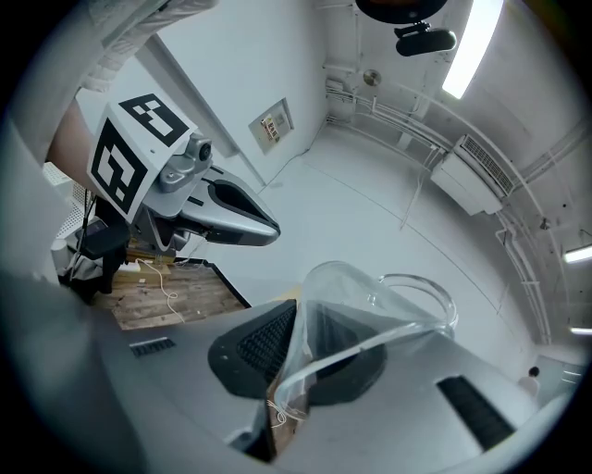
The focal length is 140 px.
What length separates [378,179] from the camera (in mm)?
1703

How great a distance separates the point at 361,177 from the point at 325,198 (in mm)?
608

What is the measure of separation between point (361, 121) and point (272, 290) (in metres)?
2.76

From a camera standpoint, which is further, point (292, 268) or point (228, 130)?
point (292, 268)

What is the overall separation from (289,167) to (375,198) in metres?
1.31

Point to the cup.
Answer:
[365, 310]

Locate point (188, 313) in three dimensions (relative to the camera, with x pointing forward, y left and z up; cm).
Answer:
(97.9, 99.4, -69.8)

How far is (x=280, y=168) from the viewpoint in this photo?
1.87 meters

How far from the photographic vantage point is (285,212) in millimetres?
1864

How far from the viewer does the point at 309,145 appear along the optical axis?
2.02m

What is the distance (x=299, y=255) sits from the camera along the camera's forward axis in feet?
5.58

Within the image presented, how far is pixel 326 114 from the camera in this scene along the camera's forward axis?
1.79 metres

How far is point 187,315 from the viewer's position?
3.128ft

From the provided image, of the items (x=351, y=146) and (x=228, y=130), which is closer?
(x=228, y=130)

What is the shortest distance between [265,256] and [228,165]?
1.17 meters

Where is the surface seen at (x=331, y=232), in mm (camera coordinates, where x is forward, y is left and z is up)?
(1686, -413, 43)

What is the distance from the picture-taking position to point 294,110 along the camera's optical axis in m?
1.37

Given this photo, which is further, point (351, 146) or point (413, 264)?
point (351, 146)
